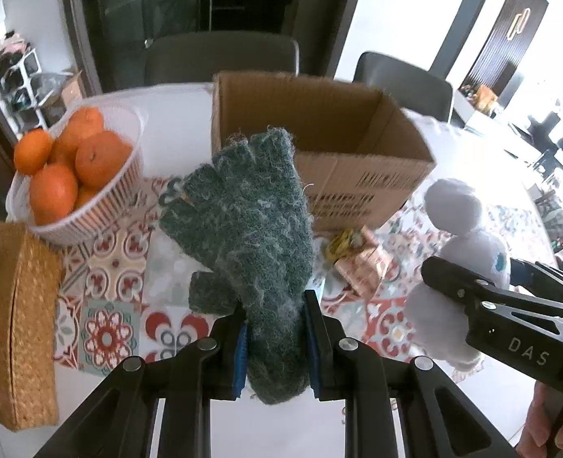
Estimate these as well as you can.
Give me the direct distance from point (419, 44) to point (134, 198). (in metres) Return JSON. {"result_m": 1.602}
Give me the direct distance from point (329, 232) to point (344, 197). (in metres) Return JSON. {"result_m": 0.085}
Give me the direct distance from point (236, 431) to point (307, 104). (in metres) Return JSON. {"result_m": 0.410}
Would you say point (236, 431) lies more than 0.1 meters from where the camera is? Return JSON. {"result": true}
Estimate how far from the lens point (419, 44) is. (in metres) Return JSON. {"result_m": 0.995}
Give me the depth of point (284, 347). (in metres) Return JSON. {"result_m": 0.089}
Is the camera more than 0.2 meters away from point (344, 197)? Return JSON. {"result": true}
How far away does point (134, 198) sit from the point where this was shot? (in metres) Return JSON. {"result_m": 0.323}
